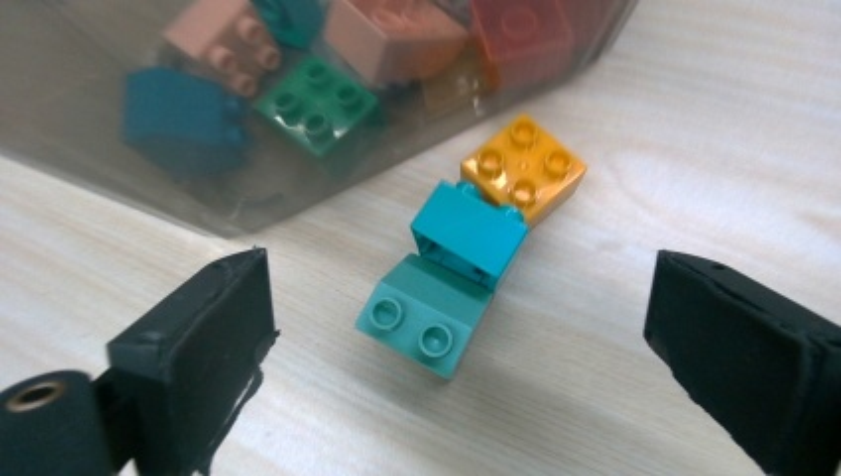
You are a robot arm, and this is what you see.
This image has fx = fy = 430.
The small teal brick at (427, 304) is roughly 3.2 centimeters across.
